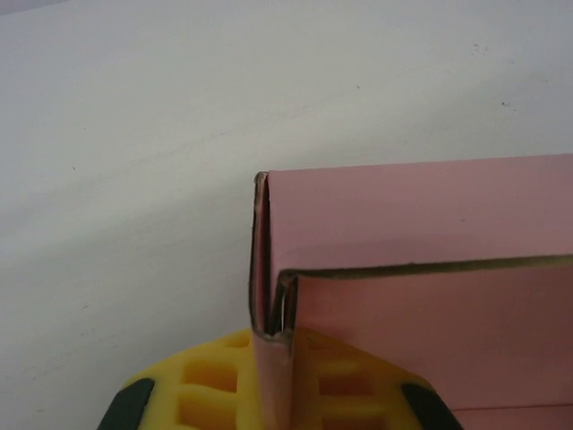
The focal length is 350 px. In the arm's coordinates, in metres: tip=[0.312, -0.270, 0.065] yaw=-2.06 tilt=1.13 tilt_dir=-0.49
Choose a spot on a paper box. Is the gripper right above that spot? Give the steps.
Paper box: pixel (466, 304)
Going straight down, the gripper lands at: (290, 345)
Offset right in the picture: about 0.046 m
Offset up in the picture: about 0.009 m
Picture right, in the arm's axes = (cos(yaw), sin(yaw)) = (cos(-2.06), sin(-2.06)) = (-0.470, -0.883)
Picture up, in the arm's axes = (-sin(yaw), cos(yaw)) = (0.883, -0.470)
Move = offset right * picture right + offset up * picture up = 0.046 * (-0.470, -0.883) + 0.009 * (0.883, -0.470) = (-0.014, -0.045) m
New position = tip + move = (0.312, -0.270) + (-0.014, -0.045) = (0.298, -0.315) m
Distance to move = sqrt((-0.014)^2 + (-0.045)^2) = 0.047 m
Lined up (within 0.02 m)? 0.047 >= 0.02, so no
